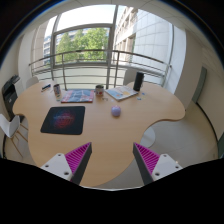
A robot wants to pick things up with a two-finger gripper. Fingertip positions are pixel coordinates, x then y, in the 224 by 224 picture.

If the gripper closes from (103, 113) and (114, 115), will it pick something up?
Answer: No

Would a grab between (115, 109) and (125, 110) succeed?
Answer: No

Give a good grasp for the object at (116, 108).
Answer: [[109, 111], [121, 113]]

